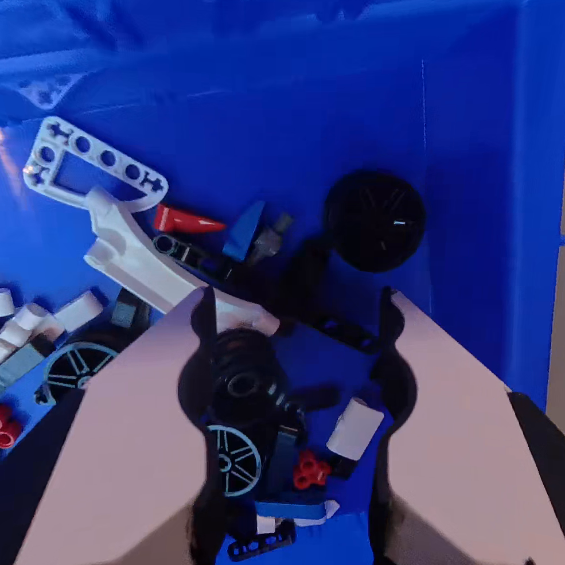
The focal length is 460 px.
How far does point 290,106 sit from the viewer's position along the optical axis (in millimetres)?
158

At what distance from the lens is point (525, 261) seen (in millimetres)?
128

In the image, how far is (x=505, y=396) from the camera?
88mm

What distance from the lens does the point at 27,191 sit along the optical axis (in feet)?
0.517

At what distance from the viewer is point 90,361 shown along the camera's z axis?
15.9 centimetres

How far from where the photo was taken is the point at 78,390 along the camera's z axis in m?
0.092

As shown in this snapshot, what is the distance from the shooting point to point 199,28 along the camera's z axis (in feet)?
0.329
